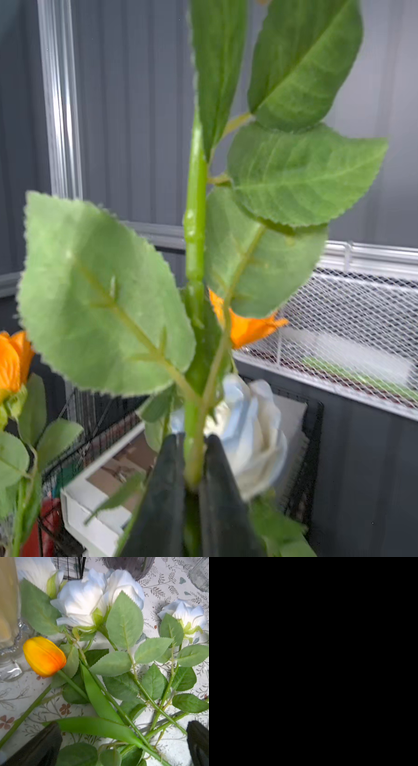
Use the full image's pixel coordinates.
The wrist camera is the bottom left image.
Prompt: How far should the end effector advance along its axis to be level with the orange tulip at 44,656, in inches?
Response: 2.4 in.

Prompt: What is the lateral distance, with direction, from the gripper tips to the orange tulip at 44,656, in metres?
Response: Left 0.082 m.

